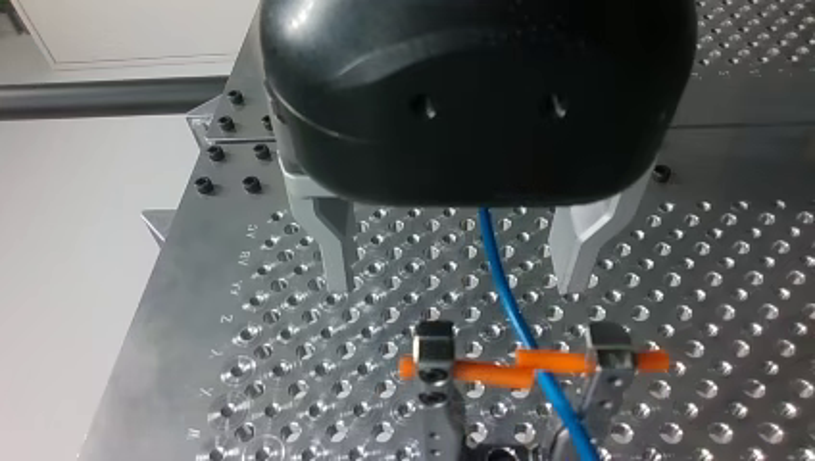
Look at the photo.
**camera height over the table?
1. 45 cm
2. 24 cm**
2. 24 cm

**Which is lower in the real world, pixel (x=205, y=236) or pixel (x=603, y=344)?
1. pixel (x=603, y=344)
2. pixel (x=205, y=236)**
2. pixel (x=205, y=236)

